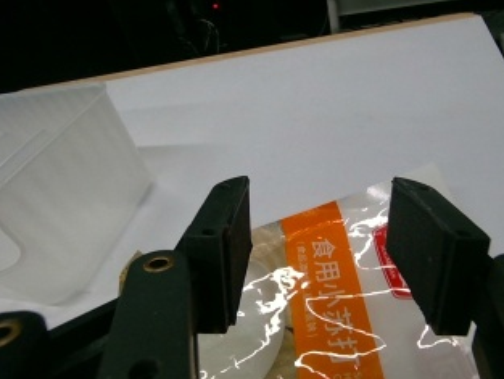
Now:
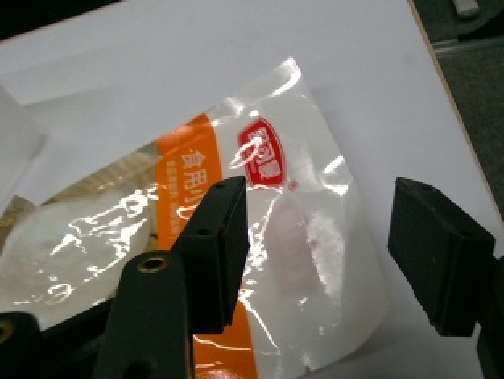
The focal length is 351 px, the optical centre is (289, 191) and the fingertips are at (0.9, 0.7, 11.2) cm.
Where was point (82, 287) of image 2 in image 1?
[223, 378]
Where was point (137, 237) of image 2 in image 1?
[274, 330]
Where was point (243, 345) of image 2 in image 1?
out of view
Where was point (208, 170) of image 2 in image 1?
[339, 263]
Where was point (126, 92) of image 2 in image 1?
[235, 154]
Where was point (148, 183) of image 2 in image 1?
[280, 267]
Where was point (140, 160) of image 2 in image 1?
[267, 239]
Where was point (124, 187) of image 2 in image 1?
[255, 268]
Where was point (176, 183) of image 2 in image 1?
[307, 271]
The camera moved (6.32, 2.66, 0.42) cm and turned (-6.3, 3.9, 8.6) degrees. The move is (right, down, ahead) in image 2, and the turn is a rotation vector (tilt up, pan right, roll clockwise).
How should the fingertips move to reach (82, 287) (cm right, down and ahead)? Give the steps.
In image 1: (223, 378)
Lens distortion: small
With the camera's turn undone = (223, 378) rotated by (6.3, -3.9, -8.6) degrees = (227, 342)
Disparity in x = 227 - 82 = 145 px
Pixels from centre = 227 - 289 = -62 px
Depth = (focal length · move right - pixels from centre · move ahead) / disparity = (351 · 6.32 - (-62) · 0.42) / 145 = (2218.32 - (-26.04)) / 145 = 2244.36 / 145 = 15.5 cm
Right of the camera = (x - centre x) · depth / focal length = (82 - 289) · 15.5 / 351 = -9.1 cm
Down from the camera = (y - centre y) · depth / focal length = (287 - 191) · 15.5 / 351 = 4.2 cm
From the fingertips = (right, down, depth) - fingertips = (-9.1, 4.2, 15.5) - (0.9, 0.7, 11.2) = (-10.0, 3.5, 4.3) cm
Between the fingers? no
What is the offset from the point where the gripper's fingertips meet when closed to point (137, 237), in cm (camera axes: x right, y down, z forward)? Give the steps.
In image 1: (274, 330)
Lens distortion: small
With the camera's turn undone = (274, 330) rotated by (6.3, -3.9, -8.6) degrees = (268, 290)
Disparity in x = 268 - 137 = 131 px
Pixels from centre = 268 - 289 = -21 px
Depth = (focal length · move right - pixels from centre · move ahead) / disparity = (351 · 6.32 - (-21) · 0.42) / 131 = (2218.32 - (-8.82)) / 131 = 2227.14 / 131 = 17.0 cm
Right of the camera = (x - centre x) · depth / focal length = (137 - 289) · 17.0 / 351 = -7.4 cm
Down from the camera = (y - centre y) · depth / focal length = (237 - 191) · 17.0 / 351 = 2.2 cm
From the fingertips = (right, down, depth) - fingertips = (-7.4, 2.2, 17.0) - (0.9, 0.7, 11.2) = (-8.3, 1.5, 5.8) cm
Between the fingers? no
